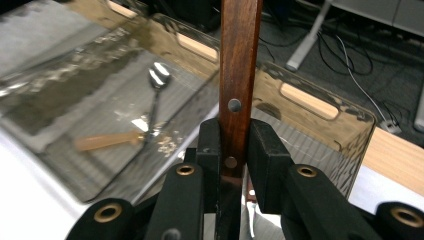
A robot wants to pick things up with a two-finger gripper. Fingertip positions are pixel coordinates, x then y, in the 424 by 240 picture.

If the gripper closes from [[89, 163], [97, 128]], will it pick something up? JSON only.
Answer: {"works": true}

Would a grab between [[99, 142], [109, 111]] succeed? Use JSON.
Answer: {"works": false, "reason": "finger_hits_object"}

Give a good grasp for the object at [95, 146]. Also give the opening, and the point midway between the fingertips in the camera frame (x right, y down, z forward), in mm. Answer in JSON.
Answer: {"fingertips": [[98, 128], [99, 161]], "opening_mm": 52, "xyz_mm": [-154, 33, 297]}

